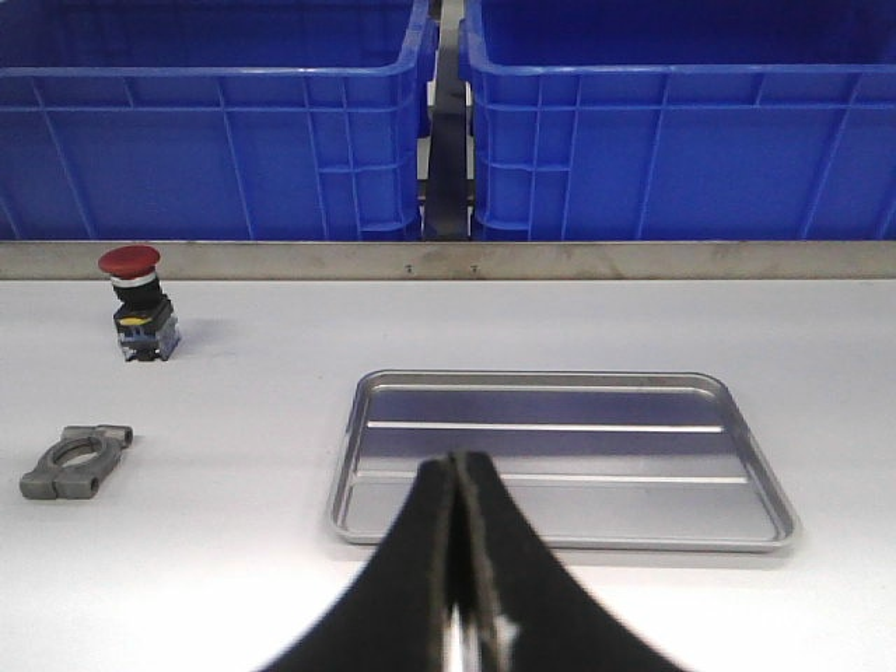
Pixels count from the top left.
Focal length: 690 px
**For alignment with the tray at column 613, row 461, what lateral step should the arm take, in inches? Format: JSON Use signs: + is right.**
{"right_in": 3.6}

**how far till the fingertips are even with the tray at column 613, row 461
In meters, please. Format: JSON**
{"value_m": 0.245}

